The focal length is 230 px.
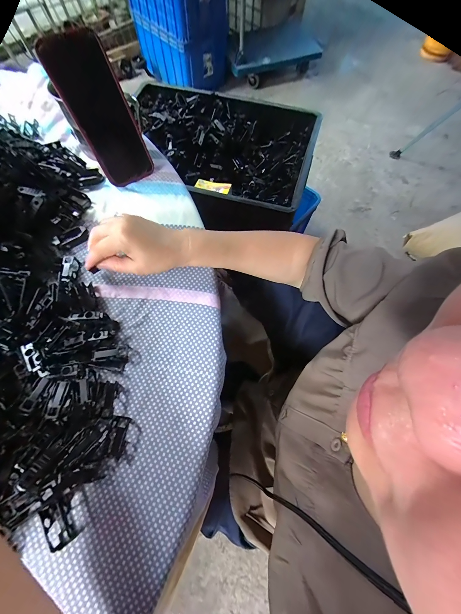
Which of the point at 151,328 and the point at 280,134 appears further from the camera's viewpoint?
the point at 280,134

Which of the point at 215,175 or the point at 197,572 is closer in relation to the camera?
the point at 215,175

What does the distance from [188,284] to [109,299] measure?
10.6 centimetres

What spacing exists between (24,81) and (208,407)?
0.729 metres

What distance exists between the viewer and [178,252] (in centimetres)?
28.9

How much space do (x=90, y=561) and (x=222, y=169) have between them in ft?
2.809

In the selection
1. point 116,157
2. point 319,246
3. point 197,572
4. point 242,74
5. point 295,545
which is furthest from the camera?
point 242,74

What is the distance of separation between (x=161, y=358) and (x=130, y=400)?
0.187 ft

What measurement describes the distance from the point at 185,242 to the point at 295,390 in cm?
25.2

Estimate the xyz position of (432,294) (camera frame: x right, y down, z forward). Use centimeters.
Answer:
(16.9, -1.1, 19.0)

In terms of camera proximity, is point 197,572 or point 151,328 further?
point 197,572

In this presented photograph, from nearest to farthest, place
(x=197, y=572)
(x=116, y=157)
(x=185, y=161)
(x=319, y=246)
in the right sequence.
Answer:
(x=319, y=246) < (x=116, y=157) < (x=185, y=161) < (x=197, y=572)

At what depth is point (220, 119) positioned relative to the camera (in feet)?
2.505

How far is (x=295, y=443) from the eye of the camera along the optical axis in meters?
0.266

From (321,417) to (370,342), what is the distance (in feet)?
0.357

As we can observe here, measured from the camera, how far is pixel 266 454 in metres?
0.400

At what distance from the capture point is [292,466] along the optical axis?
0.803 ft

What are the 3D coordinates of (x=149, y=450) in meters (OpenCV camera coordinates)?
(-0.087, 0.155, 0.245)

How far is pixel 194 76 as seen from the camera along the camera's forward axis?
70.20 inches

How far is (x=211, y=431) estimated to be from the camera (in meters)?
0.255

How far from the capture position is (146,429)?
0.251m

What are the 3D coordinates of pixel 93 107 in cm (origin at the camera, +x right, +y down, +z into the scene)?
(-18.9, -27.6, 31.4)

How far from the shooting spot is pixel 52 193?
331 mm
